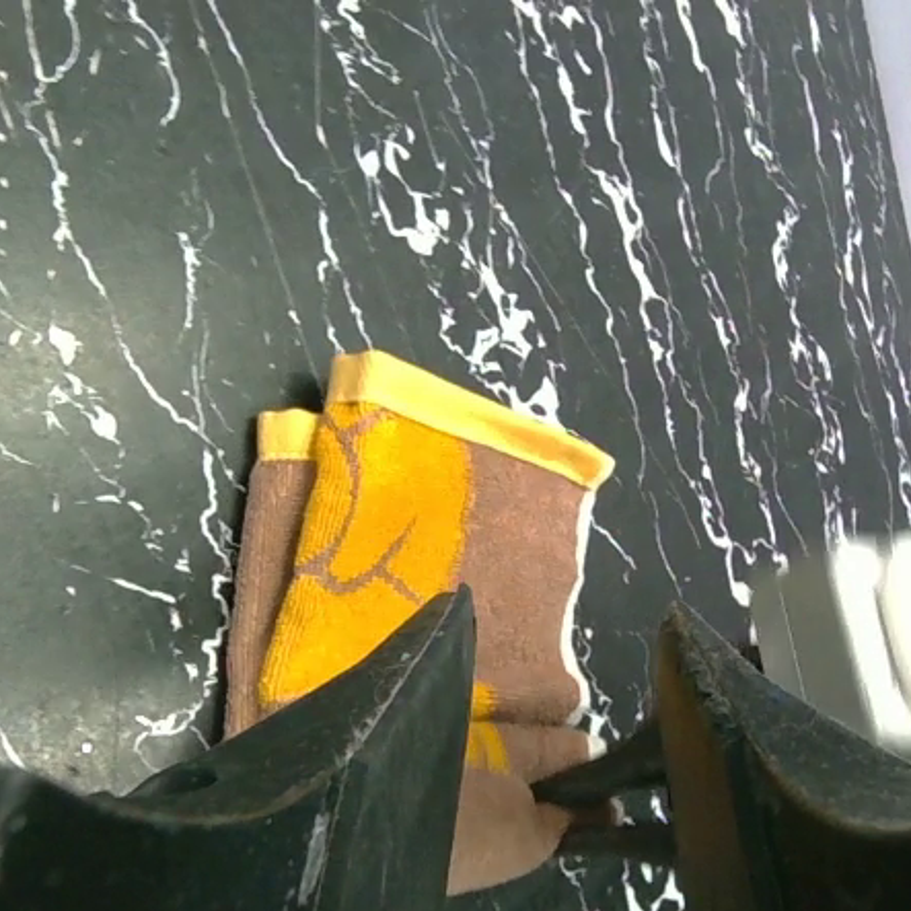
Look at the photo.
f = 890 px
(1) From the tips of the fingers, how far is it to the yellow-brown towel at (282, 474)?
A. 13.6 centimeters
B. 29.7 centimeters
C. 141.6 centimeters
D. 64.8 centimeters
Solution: A.
